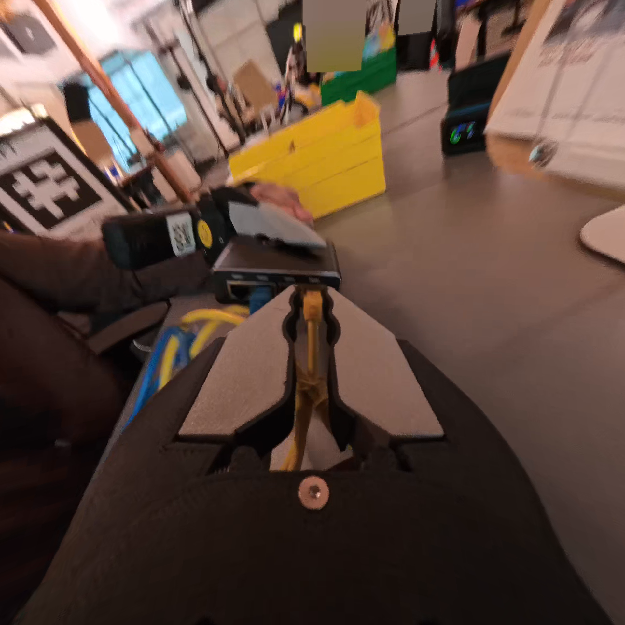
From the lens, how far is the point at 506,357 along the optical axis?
169 mm

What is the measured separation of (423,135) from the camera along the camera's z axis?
497 millimetres

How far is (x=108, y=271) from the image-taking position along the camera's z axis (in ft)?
1.298

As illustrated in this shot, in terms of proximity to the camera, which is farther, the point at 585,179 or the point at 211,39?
the point at 211,39

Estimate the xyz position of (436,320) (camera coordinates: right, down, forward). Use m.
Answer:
(0.099, 0.006, 0.208)

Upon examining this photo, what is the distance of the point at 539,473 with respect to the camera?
0.416ft

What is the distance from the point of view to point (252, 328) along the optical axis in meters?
0.099

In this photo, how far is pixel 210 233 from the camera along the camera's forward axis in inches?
10.24

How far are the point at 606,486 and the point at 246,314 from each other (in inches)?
10.61

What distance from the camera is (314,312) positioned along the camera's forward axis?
130mm

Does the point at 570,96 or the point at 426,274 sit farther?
the point at 426,274

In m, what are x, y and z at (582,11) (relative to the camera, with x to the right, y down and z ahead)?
(0.141, -0.157, 0.137)

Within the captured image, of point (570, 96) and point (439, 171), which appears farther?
point (439, 171)

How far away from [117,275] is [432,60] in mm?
3274

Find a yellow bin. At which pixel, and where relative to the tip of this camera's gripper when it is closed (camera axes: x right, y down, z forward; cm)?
(321,162), offset (1.3, -19.2, 20.7)

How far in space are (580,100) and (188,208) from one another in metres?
0.294

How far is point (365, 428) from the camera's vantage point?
0.066 meters

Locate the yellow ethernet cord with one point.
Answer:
(311, 304)

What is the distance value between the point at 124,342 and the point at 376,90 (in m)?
1.198
